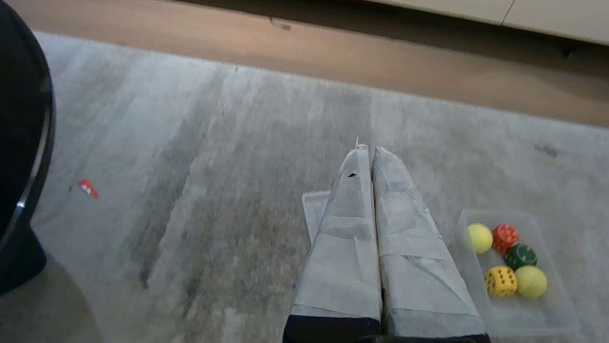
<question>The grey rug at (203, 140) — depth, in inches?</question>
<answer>about 37.6 inches</answer>
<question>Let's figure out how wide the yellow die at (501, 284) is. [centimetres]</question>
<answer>about 6.0 centimetres</answer>
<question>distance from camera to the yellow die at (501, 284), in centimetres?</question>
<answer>about 76.4 centimetres</answer>
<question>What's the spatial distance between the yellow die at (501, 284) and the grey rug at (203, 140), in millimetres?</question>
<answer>about 775 millimetres</answer>
